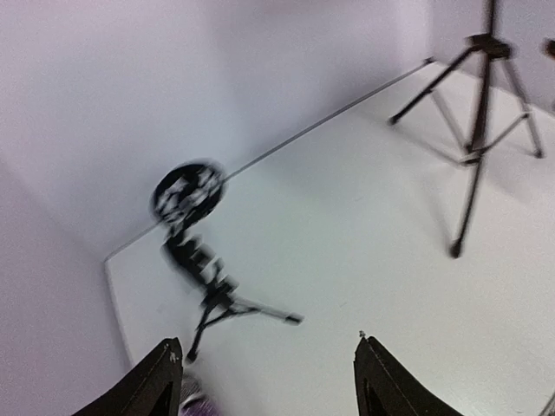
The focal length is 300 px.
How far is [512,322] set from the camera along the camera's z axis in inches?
11.52

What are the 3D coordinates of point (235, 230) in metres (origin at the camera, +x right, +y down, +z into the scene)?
(-0.060, 0.050, 0.528)

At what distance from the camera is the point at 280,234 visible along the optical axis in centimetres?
49.9

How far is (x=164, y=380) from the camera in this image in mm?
75

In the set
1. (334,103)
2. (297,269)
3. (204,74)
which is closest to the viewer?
(297,269)

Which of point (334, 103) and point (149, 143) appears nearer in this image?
point (149, 143)

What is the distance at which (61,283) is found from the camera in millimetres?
342

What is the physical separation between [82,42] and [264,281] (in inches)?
19.09

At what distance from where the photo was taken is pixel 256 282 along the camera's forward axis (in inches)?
17.80

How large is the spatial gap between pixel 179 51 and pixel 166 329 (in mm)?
470

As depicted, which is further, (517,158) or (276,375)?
(517,158)

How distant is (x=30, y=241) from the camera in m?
0.32

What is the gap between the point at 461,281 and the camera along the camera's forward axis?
1.181 ft

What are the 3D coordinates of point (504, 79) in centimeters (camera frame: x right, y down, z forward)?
(69.8, -36.7, 63.1)

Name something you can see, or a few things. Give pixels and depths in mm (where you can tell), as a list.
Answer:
- mic stand (201,261)
- microphone (195,403): 316 mm

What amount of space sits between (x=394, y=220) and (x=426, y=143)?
0.706ft

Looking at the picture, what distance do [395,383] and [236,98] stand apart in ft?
1.88

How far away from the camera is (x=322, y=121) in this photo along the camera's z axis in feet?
2.25
